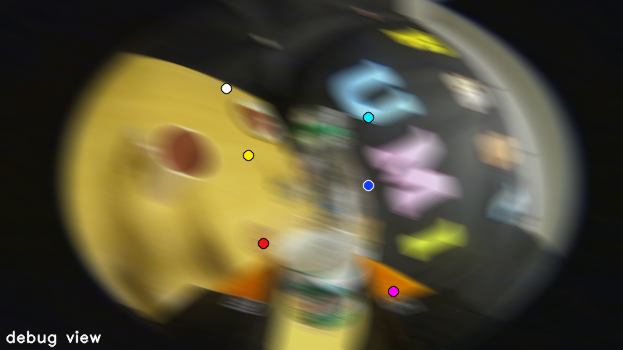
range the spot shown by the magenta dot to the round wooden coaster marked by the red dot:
13.1 inches.
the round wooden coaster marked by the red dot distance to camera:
13.9 inches.
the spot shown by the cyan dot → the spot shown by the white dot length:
24.7 inches.
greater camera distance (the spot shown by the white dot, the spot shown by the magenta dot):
The spot shown by the white dot.
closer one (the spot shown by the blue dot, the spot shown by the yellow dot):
The spot shown by the yellow dot.
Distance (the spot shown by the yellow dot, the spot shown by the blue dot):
19.0 inches.
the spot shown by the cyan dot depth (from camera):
26.4 inches.
